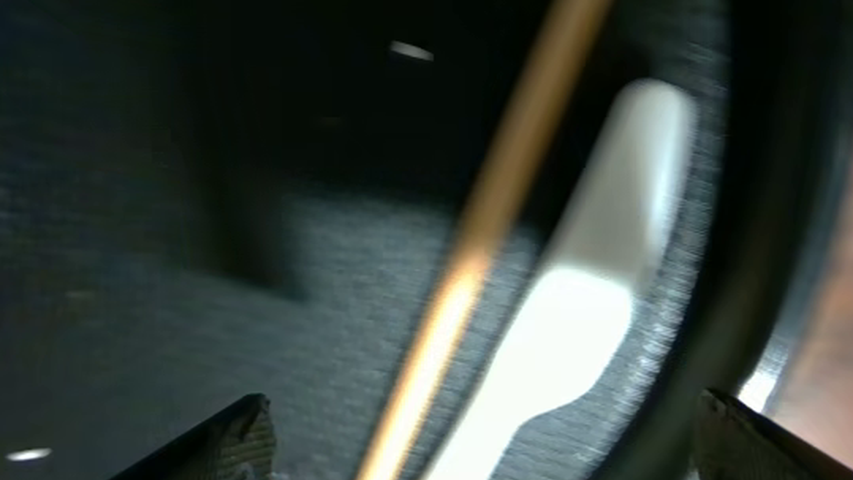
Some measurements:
Question: Sighting down the gripper, is the chopstick within 50mm of that line?
Answer: nope

Question: How far past the fingertips, in the pointing direction, is the chopstick (millimetres)? No need to be exact. Just the number.
Answer: 28

